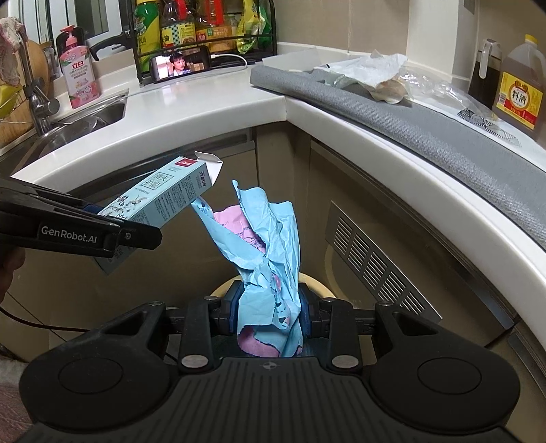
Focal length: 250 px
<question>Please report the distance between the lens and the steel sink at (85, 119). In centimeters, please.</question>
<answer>43.4 centimeters</answer>
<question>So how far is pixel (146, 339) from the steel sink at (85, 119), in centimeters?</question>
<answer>61.0 centimeters</answer>
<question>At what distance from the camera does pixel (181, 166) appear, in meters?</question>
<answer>0.225 meters</answer>
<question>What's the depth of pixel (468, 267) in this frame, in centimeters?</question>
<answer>17.9 centimeters</answer>
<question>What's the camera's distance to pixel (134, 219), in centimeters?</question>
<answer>17.6 centimeters</answer>
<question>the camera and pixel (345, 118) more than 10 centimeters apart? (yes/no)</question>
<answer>yes</answer>
